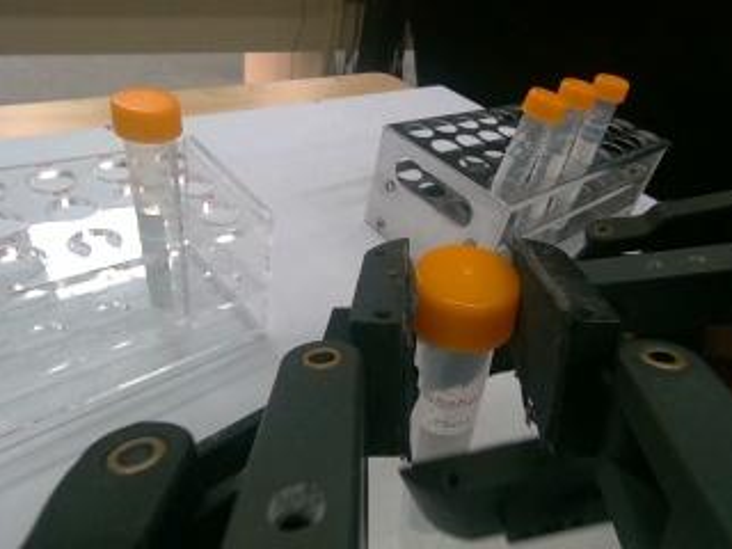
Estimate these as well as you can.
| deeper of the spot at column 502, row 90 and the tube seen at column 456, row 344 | the spot at column 502, row 90 |
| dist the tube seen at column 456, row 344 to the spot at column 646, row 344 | 3.6 cm |
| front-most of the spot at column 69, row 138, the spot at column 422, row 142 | the spot at column 422, row 142 |
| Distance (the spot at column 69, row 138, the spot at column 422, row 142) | 25.8 cm |
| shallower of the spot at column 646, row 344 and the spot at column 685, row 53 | the spot at column 646, row 344 |
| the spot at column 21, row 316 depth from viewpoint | 17.7 cm |
